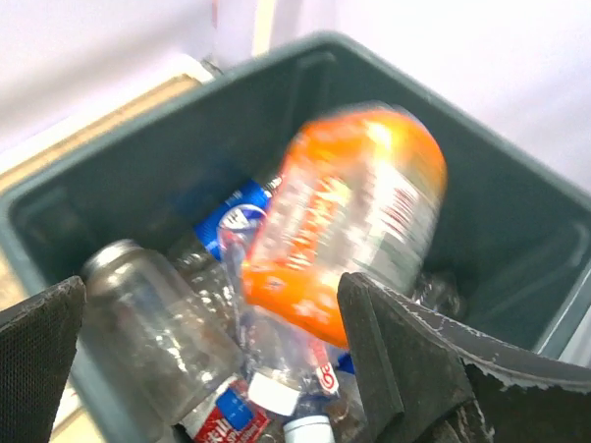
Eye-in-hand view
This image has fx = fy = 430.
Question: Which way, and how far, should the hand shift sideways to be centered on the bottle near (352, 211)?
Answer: Just about 2.4 inches right.

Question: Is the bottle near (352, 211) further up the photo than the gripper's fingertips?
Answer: Yes.

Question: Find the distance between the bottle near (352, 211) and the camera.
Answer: I'd say 7.9 inches.

